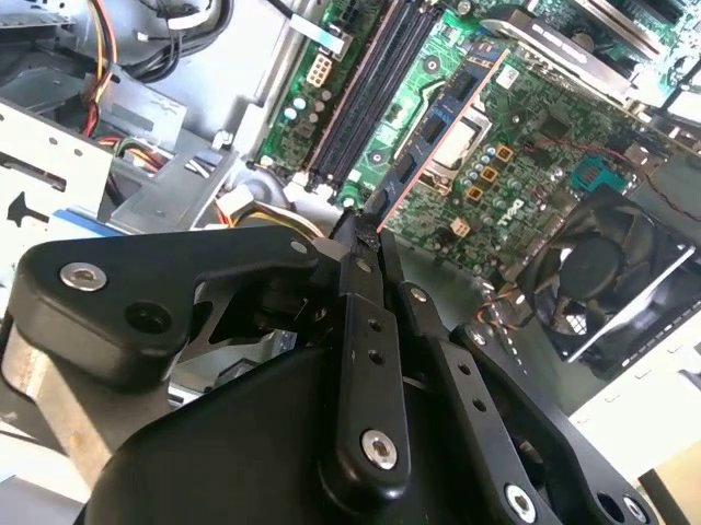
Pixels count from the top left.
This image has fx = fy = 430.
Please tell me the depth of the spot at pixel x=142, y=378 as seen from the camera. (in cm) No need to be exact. Close to 7 cm.
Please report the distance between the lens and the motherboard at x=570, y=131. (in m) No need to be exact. Somewhere near 0.32 m.
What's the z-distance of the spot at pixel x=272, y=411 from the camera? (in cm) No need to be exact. Its depth is about 7 cm.
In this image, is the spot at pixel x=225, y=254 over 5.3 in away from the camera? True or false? false
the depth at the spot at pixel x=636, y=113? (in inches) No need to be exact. It's 10 in away.
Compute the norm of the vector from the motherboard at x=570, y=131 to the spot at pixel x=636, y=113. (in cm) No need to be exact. My estimate is 8 cm.
